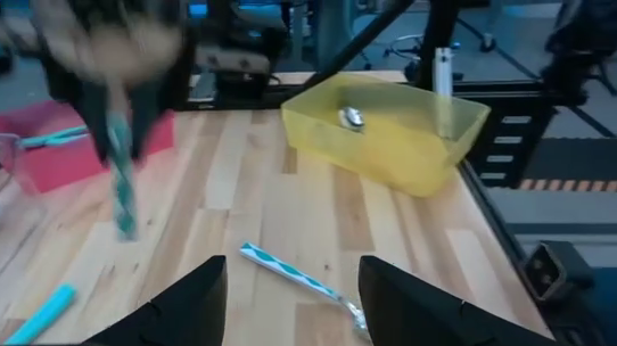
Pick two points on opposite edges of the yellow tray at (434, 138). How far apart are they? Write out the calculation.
Real size ≈ 26.9 cm
Opposite edges: (283, 108), (466, 154)
Size in the image = √((466 - 283)² + (154 - 108)²) = 189 px
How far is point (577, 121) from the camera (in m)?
2.255
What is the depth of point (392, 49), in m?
2.944
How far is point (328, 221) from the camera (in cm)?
46.0
